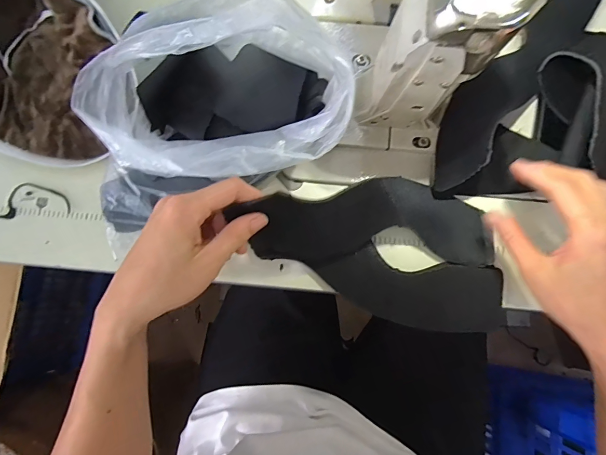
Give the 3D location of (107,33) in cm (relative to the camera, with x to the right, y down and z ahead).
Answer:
(-17.4, -17.3, 31.7)

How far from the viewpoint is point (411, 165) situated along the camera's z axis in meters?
0.383

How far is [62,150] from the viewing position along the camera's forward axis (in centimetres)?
36.3

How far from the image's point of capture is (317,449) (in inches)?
16.11

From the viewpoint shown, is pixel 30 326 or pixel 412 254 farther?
pixel 30 326

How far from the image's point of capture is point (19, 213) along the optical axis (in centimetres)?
36.6

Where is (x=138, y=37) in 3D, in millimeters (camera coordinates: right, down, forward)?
(-121, -140, 262)

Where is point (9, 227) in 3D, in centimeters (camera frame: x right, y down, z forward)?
(-29.8, 0.0, 35.8)

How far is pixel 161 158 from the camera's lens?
1.011 ft

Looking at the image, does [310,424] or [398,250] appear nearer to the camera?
[398,250]

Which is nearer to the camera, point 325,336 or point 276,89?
point 276,89

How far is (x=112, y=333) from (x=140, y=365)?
0.063 m

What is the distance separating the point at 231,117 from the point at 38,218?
0.226 m

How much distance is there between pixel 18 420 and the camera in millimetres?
489

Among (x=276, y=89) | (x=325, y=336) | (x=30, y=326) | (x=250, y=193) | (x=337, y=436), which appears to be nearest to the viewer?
(x=250, y=193)

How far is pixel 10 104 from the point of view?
14.10 inches

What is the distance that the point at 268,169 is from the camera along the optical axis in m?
0.332

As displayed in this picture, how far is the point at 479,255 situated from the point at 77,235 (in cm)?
40.9

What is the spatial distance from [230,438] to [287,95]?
408 mm

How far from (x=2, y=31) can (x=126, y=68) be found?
0.157 m

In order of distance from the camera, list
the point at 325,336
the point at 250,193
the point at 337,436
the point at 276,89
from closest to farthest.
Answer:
the point at 250,193, the point at 276,89, the point at 337,436, the point at 325,336

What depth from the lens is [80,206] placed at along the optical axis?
371mm

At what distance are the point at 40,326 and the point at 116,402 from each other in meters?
0.422
